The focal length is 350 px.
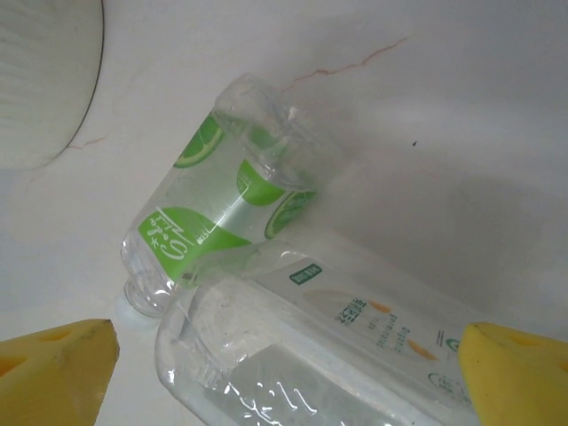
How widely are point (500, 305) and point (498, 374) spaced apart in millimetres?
88

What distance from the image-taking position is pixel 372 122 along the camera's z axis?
0.18 meters

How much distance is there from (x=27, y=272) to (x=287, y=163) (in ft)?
1.08

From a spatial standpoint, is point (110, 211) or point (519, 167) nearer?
point (519, 167)

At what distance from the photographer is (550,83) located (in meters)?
0.14

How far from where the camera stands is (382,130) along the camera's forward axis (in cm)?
17.5

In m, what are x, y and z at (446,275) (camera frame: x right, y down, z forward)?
(0.077, 0.029, 0.163)

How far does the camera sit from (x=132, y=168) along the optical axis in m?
0.26

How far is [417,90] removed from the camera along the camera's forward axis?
167 mm

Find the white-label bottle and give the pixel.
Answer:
[355, 328]

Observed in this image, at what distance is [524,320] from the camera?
0.488ft

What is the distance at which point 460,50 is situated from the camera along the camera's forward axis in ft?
0.52

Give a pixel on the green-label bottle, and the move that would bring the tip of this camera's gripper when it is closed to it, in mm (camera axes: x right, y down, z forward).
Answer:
[223,204], offset (-27, -37, 59)

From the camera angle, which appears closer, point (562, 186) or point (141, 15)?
point (562, 186)

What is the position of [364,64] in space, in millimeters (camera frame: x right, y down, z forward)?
(42, -76, 179)

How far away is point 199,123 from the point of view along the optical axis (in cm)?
23.1

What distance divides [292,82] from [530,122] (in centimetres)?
11.8

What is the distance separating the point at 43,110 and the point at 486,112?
29.1 cm

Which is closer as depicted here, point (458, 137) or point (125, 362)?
point (458, 137)
